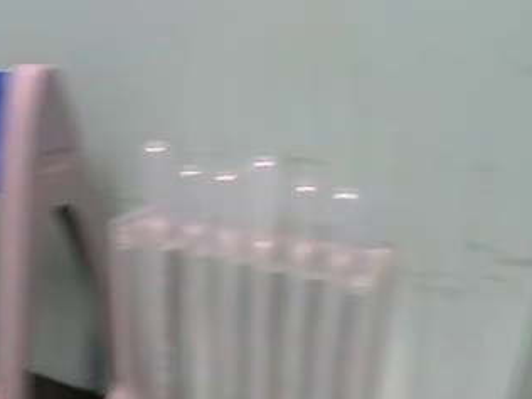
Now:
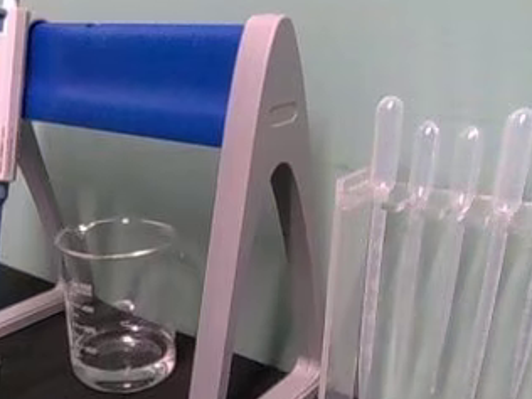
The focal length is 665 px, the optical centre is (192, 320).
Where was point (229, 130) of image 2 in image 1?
[0, 175]
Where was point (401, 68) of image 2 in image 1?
[174, 111]
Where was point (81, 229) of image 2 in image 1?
out of view
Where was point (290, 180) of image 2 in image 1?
[78, 219]
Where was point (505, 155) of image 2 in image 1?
[252, 197]
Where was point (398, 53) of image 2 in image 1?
[170, 97]
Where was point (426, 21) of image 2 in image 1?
[190, 68]
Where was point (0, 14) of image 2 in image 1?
out of view
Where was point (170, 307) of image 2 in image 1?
out of view
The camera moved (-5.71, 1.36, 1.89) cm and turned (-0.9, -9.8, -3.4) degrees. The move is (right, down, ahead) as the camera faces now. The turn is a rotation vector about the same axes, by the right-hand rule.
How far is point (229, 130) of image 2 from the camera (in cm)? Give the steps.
Same point in image 1: (0, 175)
Lens distortion: small
Without the rotation = (0, 175) rotated by (0.9, 9.8, 3.4) degrees = (127, 161)
Parallax in x = 127 − 229 = -102 px
Pixels from centre = 127 − 192 = -65 px
Depth = (focal length × move right − pixels from centre × move ahead) / parallax = (665 × (-5.71) − (-65) × 1.89) / (-102) = (-3797.15 − (-122.85)) / (-102) = -3674.3 / (-102) = 36.0 cm
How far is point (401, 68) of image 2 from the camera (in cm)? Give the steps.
Same point in image 1: (174, 111)
Lens distortion: small
Without the rotation = (174, 111) rotated by (0.9, 9.8, 3.4) degrees = (302, 100)
Parallax in x = 302 − 401 = -99 px
Pixels from centre = 302 − 192 = 110 px
Depth = (focal length × move right − pixels from centre × move ahead) / parallax = (665 × (-5.71) − 110 × 1.89) / (-99) = (-3797.15 − 207.9) / (-99) = -4005.05 / (-99) = 40.5 cm
